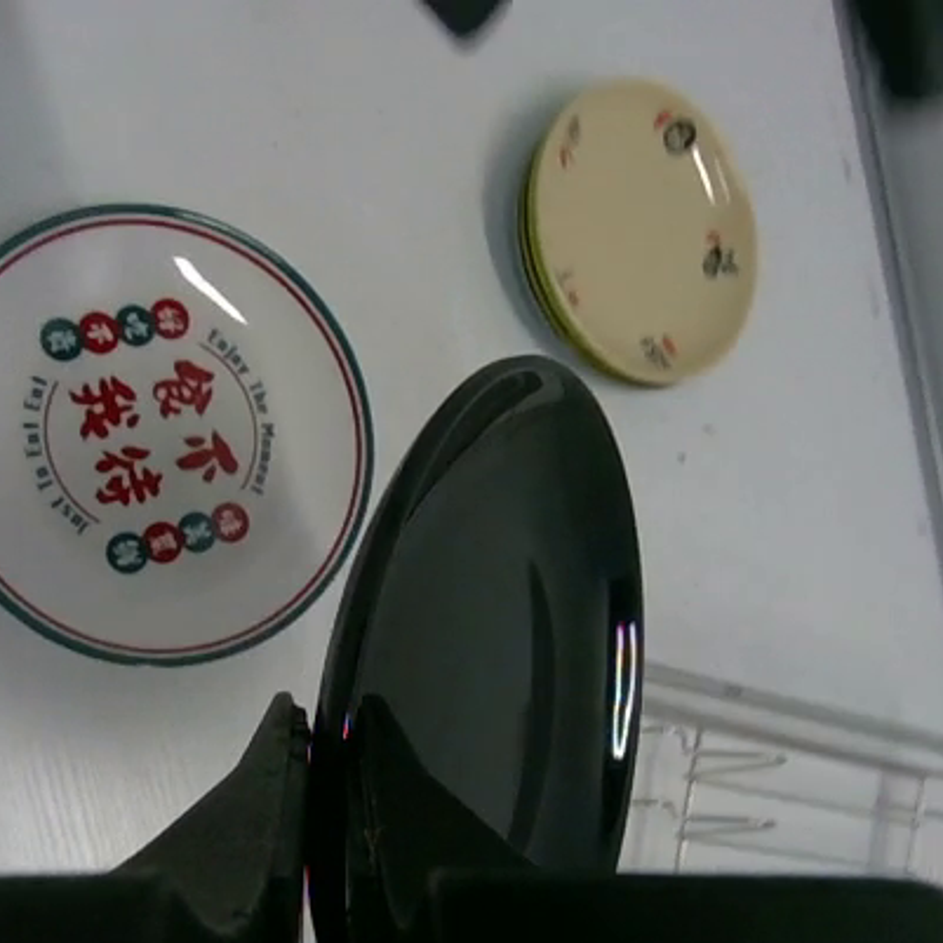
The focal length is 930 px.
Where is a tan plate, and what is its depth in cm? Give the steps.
Position in the image: (640, 212)
Endpoints: (574, 101), (707, 366)
Span in the image = √((707 - 574)² + (366 - 101)²) = 297 px
Actual span ≈ 14.5 cm
Depth = focal length · actual span / span in the image = 930 · 14.5 / 297 = 45.4 cm
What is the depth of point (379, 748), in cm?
11.6
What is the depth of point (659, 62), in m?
0.499
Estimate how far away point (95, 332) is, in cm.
35.3
